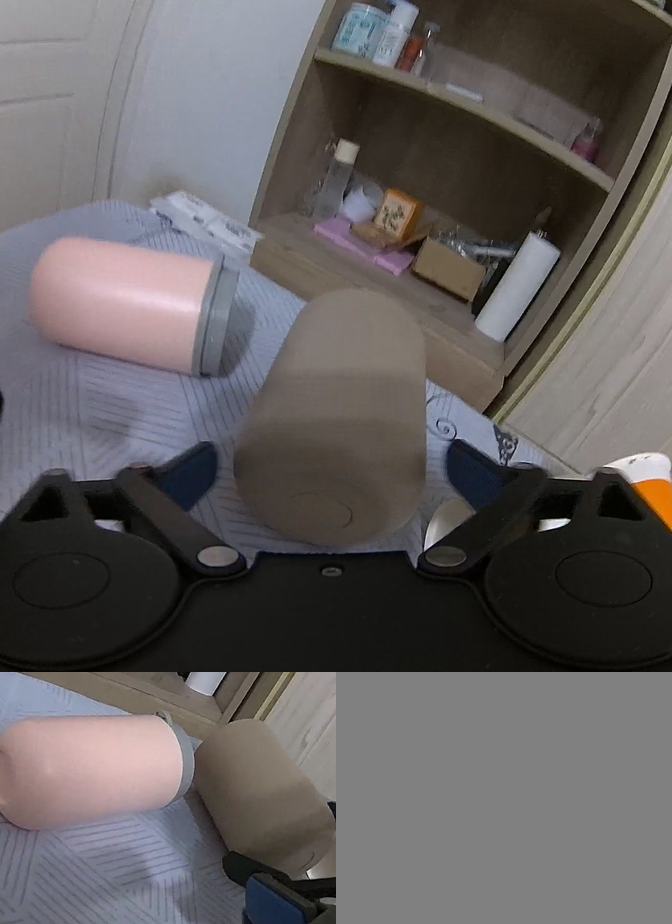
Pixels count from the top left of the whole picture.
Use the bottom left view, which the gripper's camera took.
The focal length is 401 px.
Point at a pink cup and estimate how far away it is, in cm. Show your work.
Position in the image: (88, 769)
Endpoints: (89, 715), (94, 821)
Size in the image = √((94 - 89)² + (821 - 715)²) = 106 px
Real size ≈ 6.1 cm
Distance from the camera = focal length · real size / size in the image = 401 · 6.1 / 106 = 23.1 cm
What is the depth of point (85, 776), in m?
0.211
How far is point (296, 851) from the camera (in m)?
0.243
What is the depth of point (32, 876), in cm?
20.5
